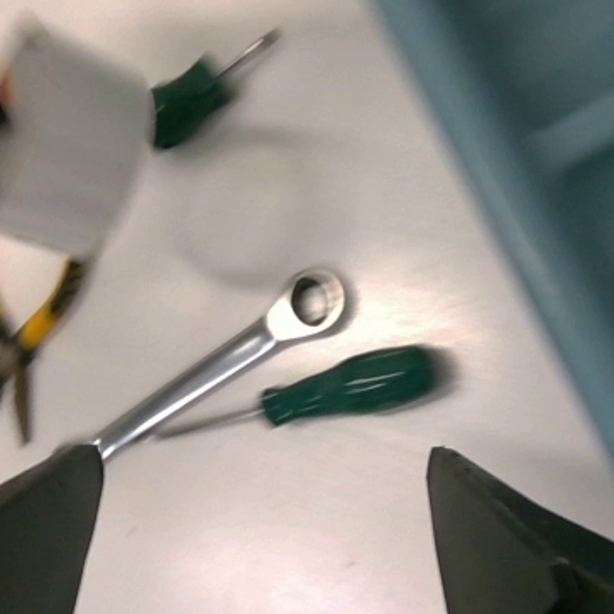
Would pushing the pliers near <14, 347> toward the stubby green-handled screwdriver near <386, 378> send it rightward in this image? Yes
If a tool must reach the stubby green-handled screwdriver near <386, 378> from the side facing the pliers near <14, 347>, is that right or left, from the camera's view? Left
